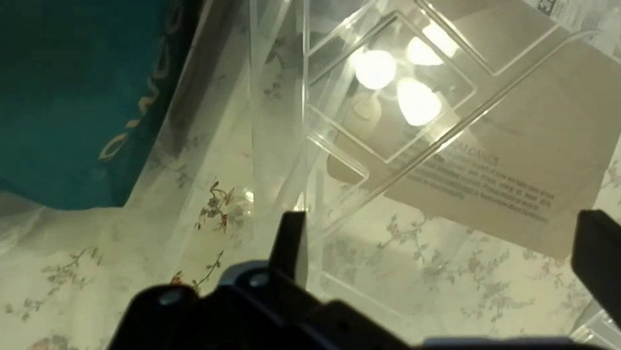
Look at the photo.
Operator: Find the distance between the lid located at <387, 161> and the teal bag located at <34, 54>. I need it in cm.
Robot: They're about 25.6 cm apart.
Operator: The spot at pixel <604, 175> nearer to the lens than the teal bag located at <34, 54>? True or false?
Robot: False
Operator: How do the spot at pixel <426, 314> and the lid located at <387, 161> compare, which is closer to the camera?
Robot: The lid located at <387, 161> is closer.
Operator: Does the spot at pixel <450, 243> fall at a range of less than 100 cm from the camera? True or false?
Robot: True
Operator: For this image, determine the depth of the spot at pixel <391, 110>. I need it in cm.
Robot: It's about 40.5 cm away.
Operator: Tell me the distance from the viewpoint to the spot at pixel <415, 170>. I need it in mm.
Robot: About 419 mm from the camera.
